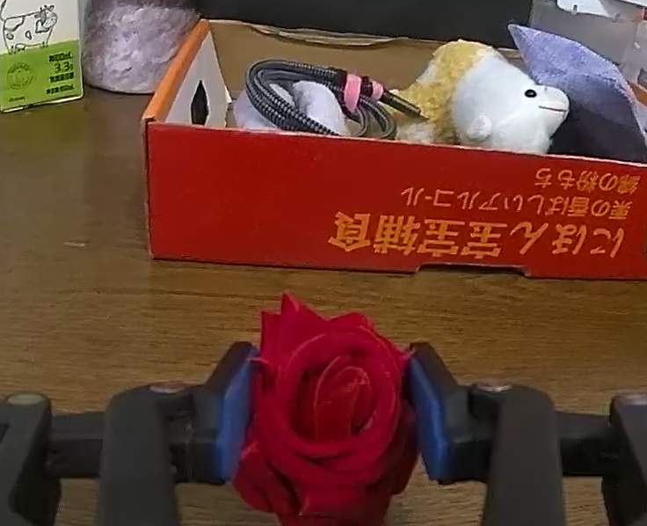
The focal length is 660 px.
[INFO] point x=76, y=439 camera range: 10 cm
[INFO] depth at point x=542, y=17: 51 cm
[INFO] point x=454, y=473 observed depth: 10 cm
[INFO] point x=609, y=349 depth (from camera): 28 cm
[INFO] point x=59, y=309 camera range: 27 cm
